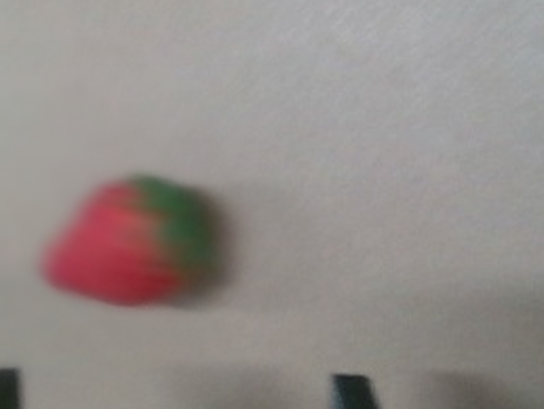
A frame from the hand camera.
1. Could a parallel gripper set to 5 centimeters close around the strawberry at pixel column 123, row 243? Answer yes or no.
yes
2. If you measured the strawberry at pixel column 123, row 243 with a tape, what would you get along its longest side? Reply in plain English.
My estimate is 4.6 centimeters.
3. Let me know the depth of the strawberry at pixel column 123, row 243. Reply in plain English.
19.5 centimeters, roughly.
